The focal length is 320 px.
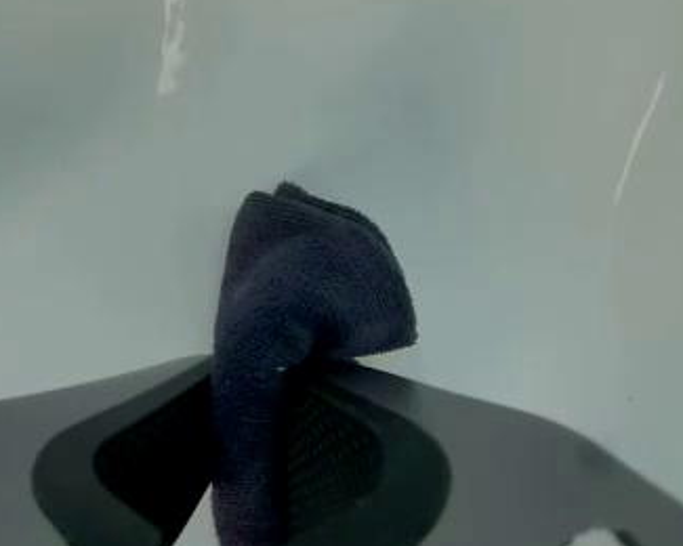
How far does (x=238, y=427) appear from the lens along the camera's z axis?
0.095m

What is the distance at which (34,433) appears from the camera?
0.041m

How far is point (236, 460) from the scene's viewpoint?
9.8 centimetres

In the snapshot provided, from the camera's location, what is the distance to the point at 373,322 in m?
0.101

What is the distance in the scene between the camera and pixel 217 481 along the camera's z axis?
0.328 ft

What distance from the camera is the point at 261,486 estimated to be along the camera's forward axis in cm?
10.3

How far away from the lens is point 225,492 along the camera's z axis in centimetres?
10.1

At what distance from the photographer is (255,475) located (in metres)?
0.101
